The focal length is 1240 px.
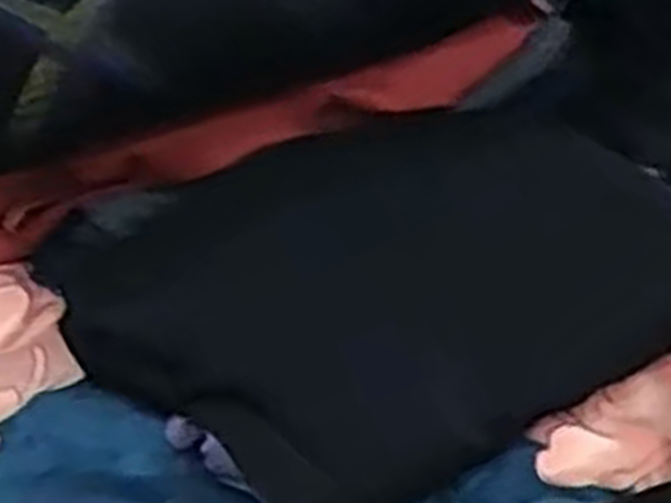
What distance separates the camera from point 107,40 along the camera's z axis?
0.646 m

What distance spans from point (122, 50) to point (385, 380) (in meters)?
0.215

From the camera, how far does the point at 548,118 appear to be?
80.5 centimetres

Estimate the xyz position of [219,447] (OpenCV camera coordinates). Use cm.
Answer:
(-5.4, 9.4, 59.6)

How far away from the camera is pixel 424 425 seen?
25.34 inches

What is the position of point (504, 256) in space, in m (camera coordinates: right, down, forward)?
(0.092, 0.003, 0.673)

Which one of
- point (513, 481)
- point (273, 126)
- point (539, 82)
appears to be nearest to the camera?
point (513, 481)

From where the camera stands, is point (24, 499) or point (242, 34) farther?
point (242, 34)

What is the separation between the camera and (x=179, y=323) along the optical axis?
64.1cm

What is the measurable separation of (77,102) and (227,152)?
0.101 metres

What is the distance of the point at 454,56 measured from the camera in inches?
30.79

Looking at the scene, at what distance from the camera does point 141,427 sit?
2.070ft

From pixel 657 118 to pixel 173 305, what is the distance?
13.94 inches

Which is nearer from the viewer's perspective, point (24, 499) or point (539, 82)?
point (24, 499)

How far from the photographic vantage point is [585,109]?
0.816 metres

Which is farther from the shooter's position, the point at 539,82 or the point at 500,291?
the point at 539,82

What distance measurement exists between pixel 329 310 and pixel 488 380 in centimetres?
9.2

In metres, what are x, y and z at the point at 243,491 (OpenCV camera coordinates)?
(-0.043, 0.113, 0.591)

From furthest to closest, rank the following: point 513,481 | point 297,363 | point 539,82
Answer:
point 539,82
point 297,363
point 513,481

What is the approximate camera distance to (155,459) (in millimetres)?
614

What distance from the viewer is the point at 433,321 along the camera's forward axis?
65.9cm

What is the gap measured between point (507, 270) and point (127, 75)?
22.3cm

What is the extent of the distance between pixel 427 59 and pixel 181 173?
6.60 inches
